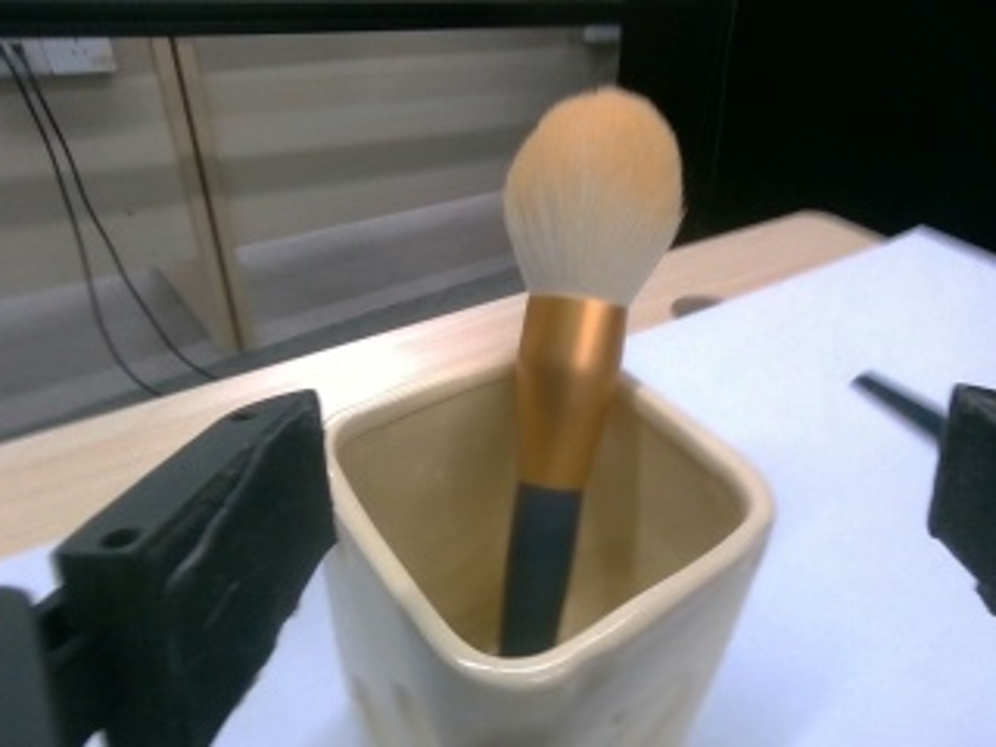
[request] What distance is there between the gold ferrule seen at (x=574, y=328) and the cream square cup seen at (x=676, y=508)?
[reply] 0.054 metres.
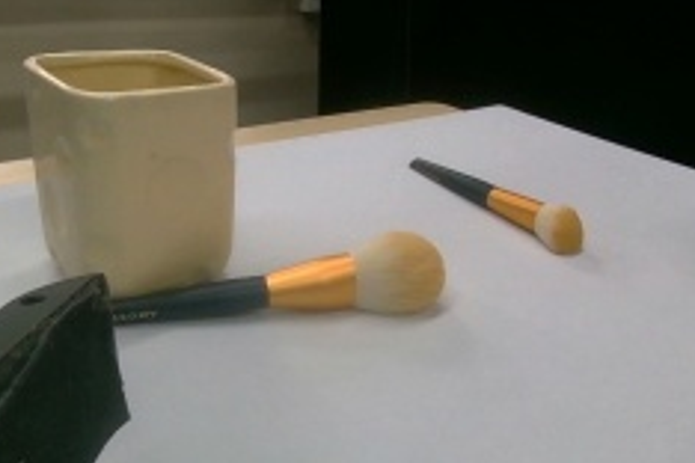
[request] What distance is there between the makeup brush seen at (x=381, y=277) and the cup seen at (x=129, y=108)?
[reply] 0.144 metres.
